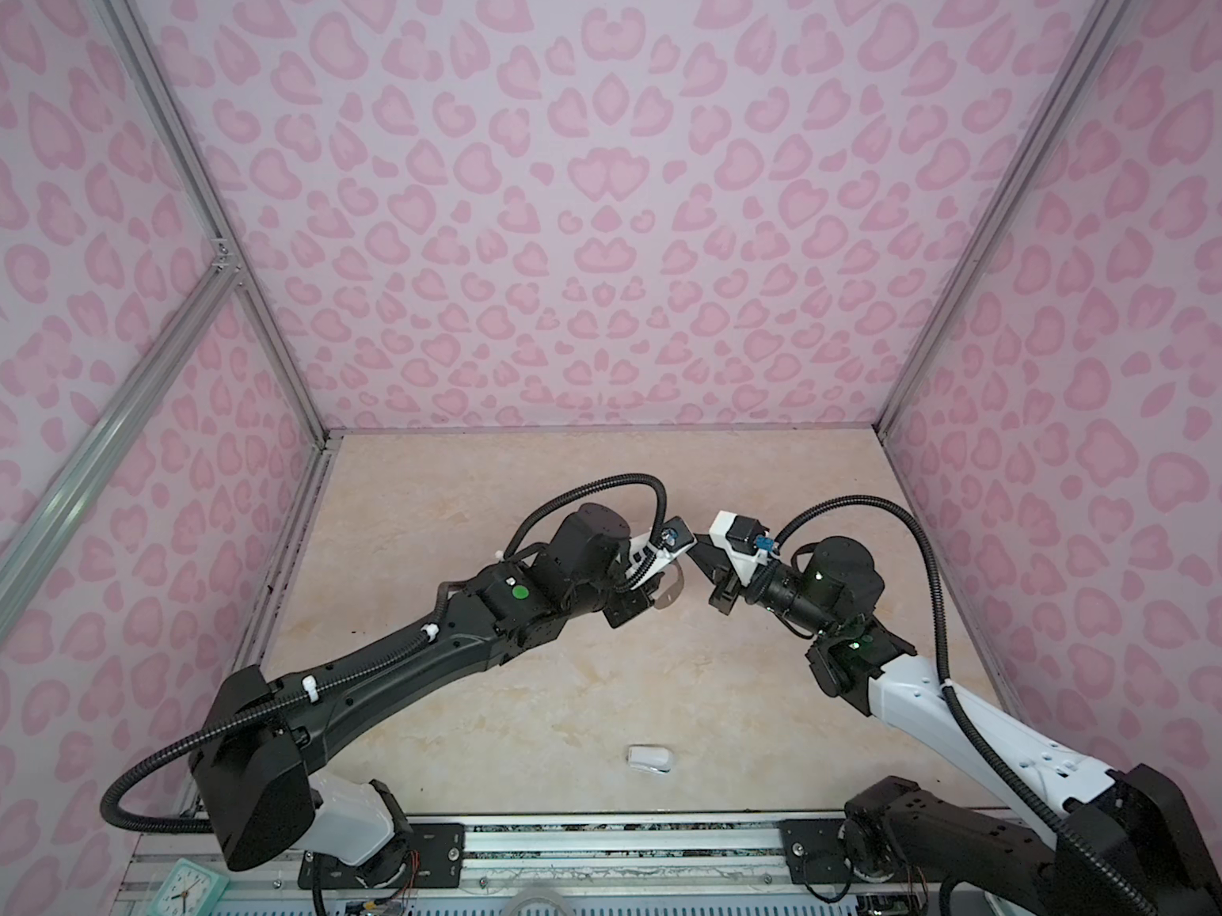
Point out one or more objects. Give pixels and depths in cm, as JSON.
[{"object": "small white plastic object", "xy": [644, 757], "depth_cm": 81.0}, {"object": "aluminium base rail", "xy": [940, 860], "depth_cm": 58.1}]
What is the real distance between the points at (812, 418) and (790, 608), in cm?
70.9
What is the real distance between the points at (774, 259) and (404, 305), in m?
0.634
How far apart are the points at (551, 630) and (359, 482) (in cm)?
73.2
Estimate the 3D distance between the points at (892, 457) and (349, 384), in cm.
111.8
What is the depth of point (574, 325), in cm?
107.8
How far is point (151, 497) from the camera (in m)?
0.798
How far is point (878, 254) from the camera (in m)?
0.977
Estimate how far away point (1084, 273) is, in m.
0.789
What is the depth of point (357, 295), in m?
1.022
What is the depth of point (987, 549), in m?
0.985
